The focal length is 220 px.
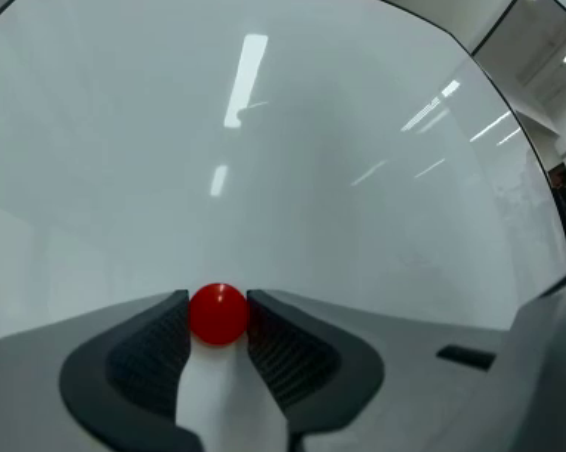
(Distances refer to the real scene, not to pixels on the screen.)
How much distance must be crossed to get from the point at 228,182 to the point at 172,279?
67 millimetres

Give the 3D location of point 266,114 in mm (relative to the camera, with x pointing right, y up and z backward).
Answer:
(-10, 85, -158)

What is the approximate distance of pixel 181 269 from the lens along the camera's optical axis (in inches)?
4.45

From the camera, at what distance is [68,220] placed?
0.09 meters

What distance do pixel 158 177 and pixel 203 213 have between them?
0.04 m

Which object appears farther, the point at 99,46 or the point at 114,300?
the point at 99,46

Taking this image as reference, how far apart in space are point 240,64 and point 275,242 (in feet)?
0.53

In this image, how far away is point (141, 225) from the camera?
10.9cm

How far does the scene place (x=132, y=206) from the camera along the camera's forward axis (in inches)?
4.31

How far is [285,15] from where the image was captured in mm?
220

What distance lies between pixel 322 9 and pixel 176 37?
25.7 cm

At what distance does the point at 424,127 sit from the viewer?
230 millimetres

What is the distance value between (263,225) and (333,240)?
4.7cm

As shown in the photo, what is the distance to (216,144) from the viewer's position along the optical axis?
138 millimetres

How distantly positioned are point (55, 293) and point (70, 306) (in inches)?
0.48

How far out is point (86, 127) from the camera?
106 millimetres

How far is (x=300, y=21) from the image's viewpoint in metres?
0.22

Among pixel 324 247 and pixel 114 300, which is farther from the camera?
pixel 324 247

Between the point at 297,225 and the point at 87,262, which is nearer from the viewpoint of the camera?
the point at 87,262

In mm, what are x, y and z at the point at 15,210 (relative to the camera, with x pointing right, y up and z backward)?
(-165, 1, -78)

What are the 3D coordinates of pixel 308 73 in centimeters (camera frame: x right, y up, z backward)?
(3.2, 14.6, -19.0)
